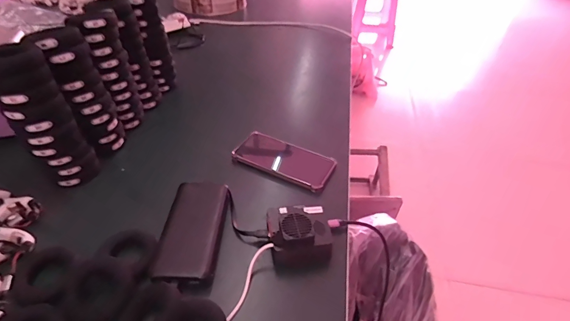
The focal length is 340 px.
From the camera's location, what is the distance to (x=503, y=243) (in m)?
1.797

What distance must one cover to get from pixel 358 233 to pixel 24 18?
1114mm

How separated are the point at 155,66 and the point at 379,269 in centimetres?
81.4

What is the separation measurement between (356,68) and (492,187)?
39.53 inches

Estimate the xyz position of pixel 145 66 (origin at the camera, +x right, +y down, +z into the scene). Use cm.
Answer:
(-27.8, -18.6, 67.2)

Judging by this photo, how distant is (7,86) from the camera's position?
0.409m

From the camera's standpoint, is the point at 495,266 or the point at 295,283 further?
the point at 495,266

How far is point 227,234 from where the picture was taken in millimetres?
467

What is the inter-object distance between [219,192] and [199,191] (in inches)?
1.18

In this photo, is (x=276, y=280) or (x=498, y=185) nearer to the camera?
(x=276, y=280)

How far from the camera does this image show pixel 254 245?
1.534 ft

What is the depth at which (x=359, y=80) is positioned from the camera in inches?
80.86

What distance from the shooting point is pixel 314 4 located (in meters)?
1.421

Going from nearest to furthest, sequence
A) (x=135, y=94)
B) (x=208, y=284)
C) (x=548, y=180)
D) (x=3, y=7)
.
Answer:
(x=208, y=284) → (x=135, y=94) → (x=3, y=7) → (x=548, y=180)

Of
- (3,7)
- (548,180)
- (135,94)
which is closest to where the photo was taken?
(135,94)

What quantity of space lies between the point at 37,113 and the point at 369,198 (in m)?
1.124

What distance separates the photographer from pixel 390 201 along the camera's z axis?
1.323 metres

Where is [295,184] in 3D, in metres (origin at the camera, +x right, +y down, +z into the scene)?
(0.018, 0.040, 0.547)

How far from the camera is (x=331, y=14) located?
4.703 ft

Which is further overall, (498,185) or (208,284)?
(498,185)

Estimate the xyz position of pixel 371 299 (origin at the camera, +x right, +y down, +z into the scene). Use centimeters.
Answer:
(25.1, 40.3, 97.6)

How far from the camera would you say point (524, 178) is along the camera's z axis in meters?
1.764

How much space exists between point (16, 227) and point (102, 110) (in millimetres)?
200
